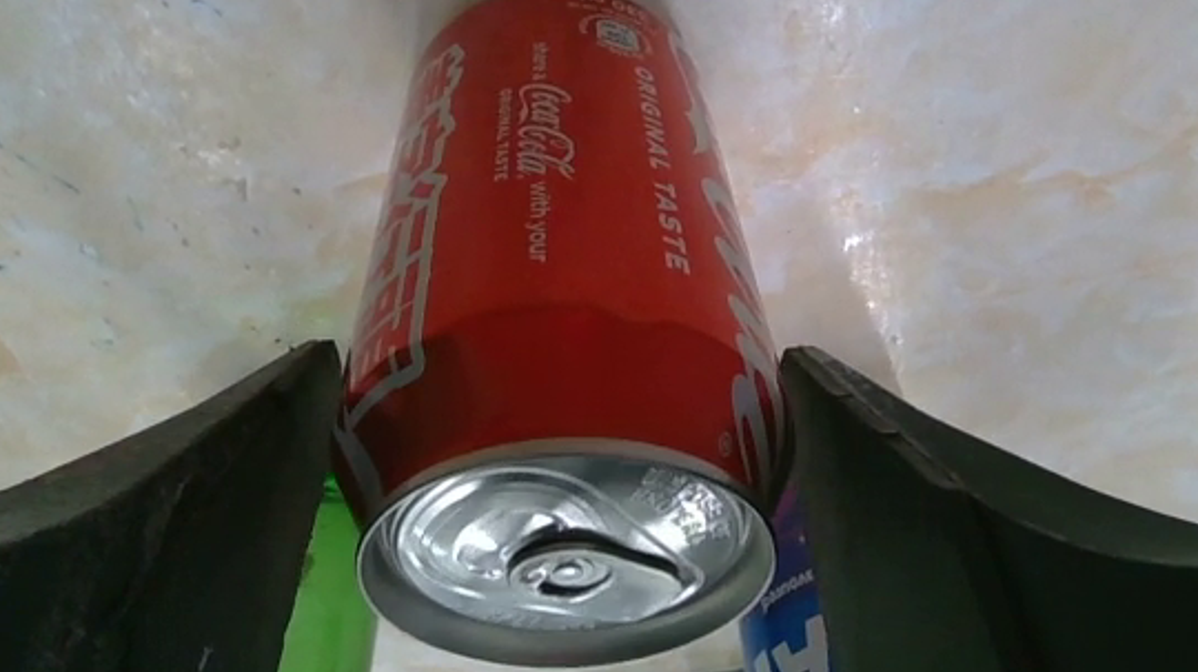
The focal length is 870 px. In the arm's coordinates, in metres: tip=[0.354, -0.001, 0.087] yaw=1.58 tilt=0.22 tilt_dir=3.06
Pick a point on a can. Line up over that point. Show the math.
Can: pixel (562, 429)
Spot straight below the gripper: (561, 349)
Gap right in the picture ≈ -0.001 m
Gap up in the picture ≈ 0.030 m, after correcting for the viewing angle (in raw pixels, the point is below the landing spot)
Picture right, in the arm's axes = (cos(yaw), sin(yaw)) = (cos(1.58), sin(1.58)) = (-0.009, 1.000)
Picture up, in the arm's axes = (-sin(yaw), cos(yaw)) = (-1.000, -0.009)
Move = gap right × picture right + gap up × picture up = -0.001 × (-0.009, 1.000) + 0.030 × (-1.000, -0.009) = (-0.030, -0.001) m
Goal = tip + move = (0.354, -0.001) + (-0.030, -0.001) = (0.324, -0.002) m
Length of the move = √((-0.030)² + (-0.001)²) = 0.030 m
Lined up to begin with (within 0.02 m)? 0.030 ≥ 0.02, so no
